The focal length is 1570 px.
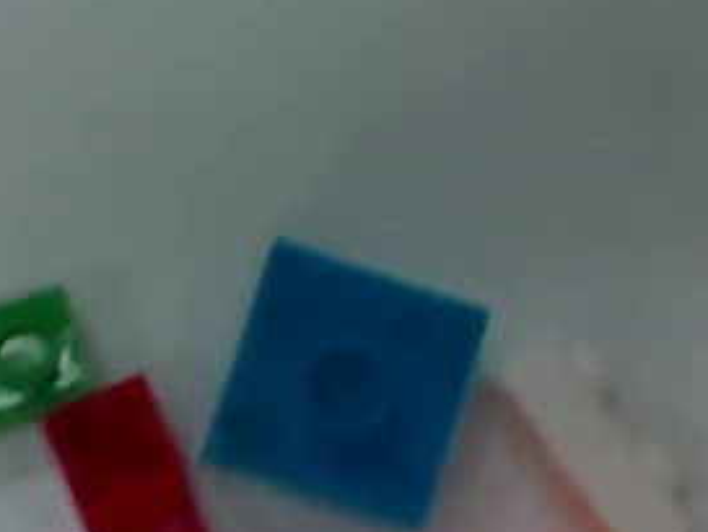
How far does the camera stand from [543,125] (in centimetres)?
23.7

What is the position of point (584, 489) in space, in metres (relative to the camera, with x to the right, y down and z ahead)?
(0.031, 0.030, 0.215)

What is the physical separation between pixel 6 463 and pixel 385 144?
7.2 centimetres

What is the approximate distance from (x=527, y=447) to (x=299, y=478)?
34mm

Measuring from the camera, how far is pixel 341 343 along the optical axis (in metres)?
0.22

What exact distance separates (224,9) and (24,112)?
0.03m

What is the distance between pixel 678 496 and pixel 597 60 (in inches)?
2.57

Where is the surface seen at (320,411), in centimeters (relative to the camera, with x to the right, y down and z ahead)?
(-0.5, 2.0, 21.4)

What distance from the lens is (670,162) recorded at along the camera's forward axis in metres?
0.24

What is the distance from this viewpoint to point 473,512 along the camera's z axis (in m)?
0.22

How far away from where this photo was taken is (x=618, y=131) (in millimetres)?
239

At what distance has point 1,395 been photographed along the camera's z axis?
21.0cm

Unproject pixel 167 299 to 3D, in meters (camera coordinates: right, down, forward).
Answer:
(-0.027, 0.005, 0.223)

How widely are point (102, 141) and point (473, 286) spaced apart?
0.190 ft

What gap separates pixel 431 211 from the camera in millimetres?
232

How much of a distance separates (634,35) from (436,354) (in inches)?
2.42

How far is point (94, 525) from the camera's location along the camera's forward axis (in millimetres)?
208

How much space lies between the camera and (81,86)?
227 mm
